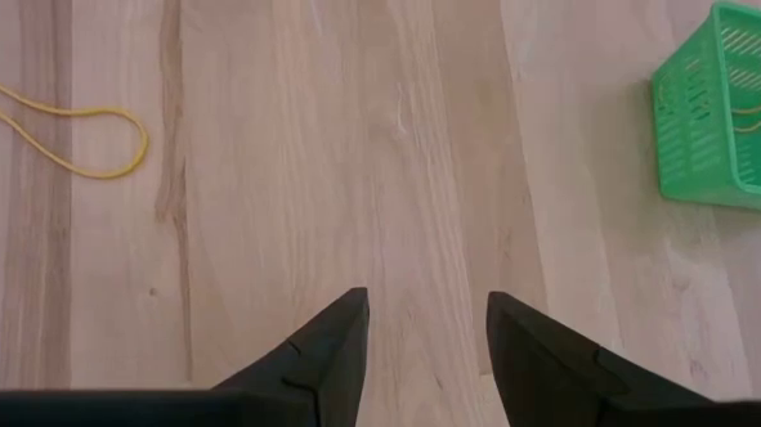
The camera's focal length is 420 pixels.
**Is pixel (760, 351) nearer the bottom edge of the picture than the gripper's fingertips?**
Yes.

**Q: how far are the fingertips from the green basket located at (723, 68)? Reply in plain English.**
23 cm from the fingertips.

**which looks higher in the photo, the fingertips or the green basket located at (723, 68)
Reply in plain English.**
The green basket located at (723, 68) is higher in the photo.

